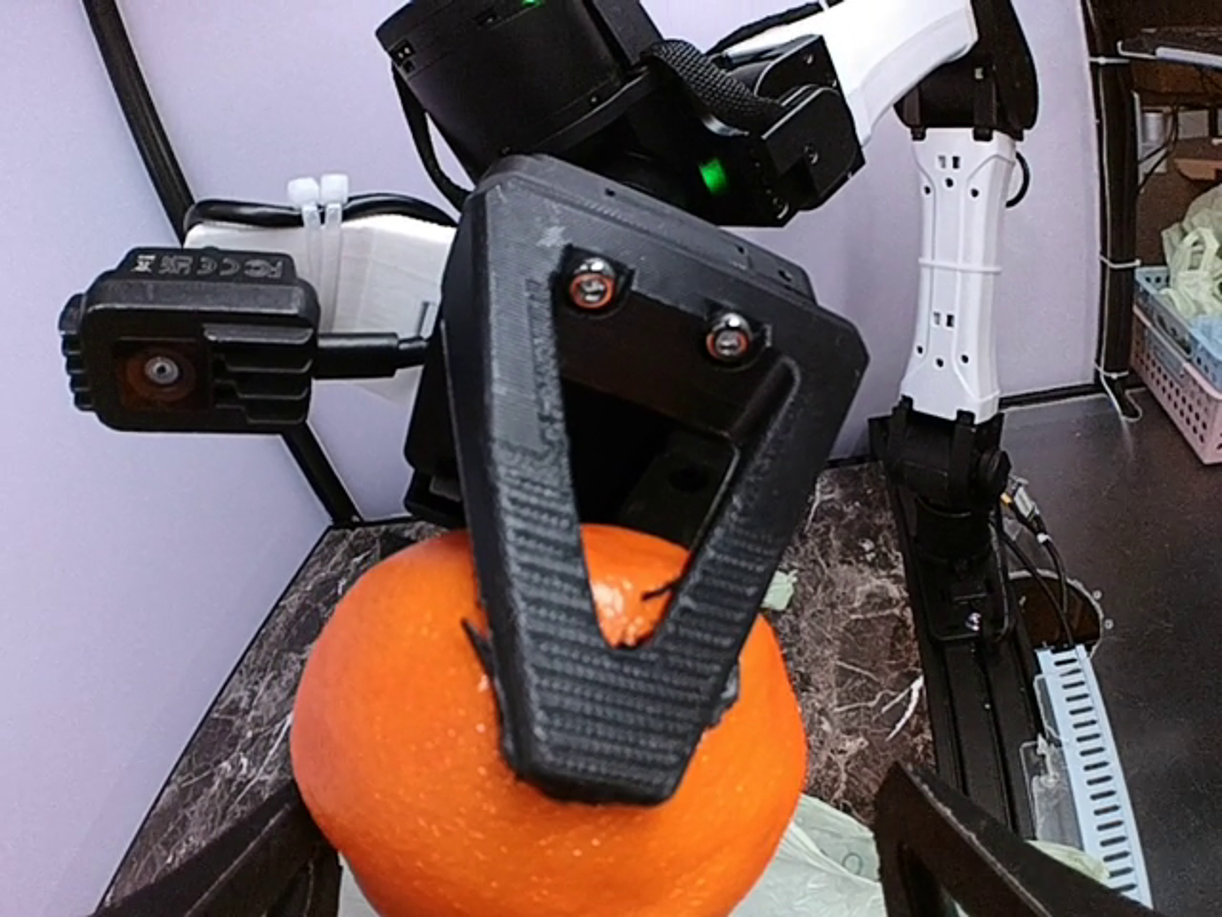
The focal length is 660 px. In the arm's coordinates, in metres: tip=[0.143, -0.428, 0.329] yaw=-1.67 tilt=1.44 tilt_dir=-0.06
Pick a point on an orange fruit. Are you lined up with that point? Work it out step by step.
Orange fruit: at (405, 778)
Where the gripper would land, going straight down: (610, 808)
Offset right in the picture ~ -0.009 m
Offset up in the picture ~ -0.016 m, ignoring height (the point only appears above the landing spot because of the viewpoint)
Picture right, in the arm's axes = (cos(yaw), sin(yaw)) = (cos(-1.67), sin(-1.67)) = (-0.099, -0.995)
Picture up, in the arm's axes = (-sin(yaw), cos(yaw)) = (0.995, -0.099)
Move = offset right * picture right + offset up * picture up = -0.009 * (-0.099, -0.995) + (-0.016) * (0.995, -0.099) = (-0.015, 0.011) m
Goal = tip + move = (0.143, -0.428) + (-0.015, 0.011) = (0.128, -0.417) m
Length of the move = sqrt((-0.015)**2 + 0.011**2) = 0.019 m
Lined up (within 0.02 m)? 0.019 < 0.02, so yes
